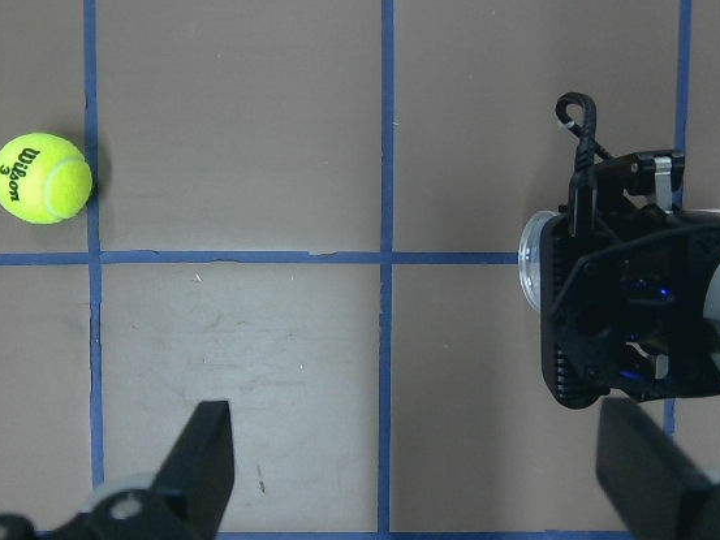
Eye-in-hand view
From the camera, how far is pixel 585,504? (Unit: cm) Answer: The camera is 51.3cm from pixel 585,504.
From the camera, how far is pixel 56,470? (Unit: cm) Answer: The camera is 51.2cm from pixel 56,470.
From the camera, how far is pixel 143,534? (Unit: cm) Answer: The camera is 9.3cm from pixel 143,534.
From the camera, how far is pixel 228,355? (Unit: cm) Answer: The camera is 50.6cm from pixel 228,355.
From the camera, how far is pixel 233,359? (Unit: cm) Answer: The camera is 50.6cm from pixel 233,359.
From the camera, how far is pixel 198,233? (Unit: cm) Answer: The camera is 50.0cm from pixel 198,233.
